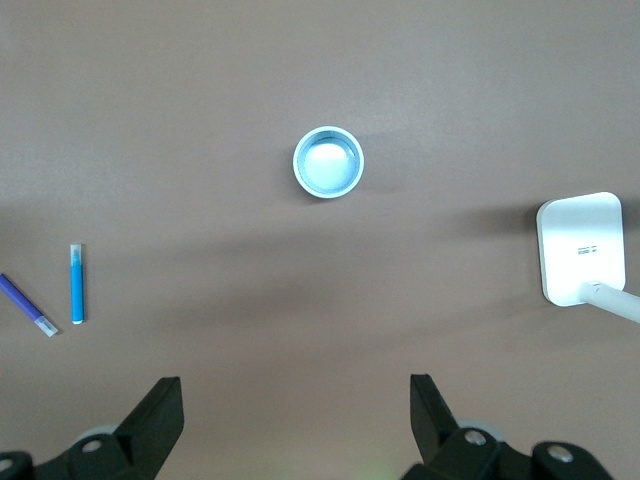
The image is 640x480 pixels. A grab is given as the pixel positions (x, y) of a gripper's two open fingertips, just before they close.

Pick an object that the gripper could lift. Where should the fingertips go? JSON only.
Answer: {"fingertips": [[292, 148], [359, 137]]}

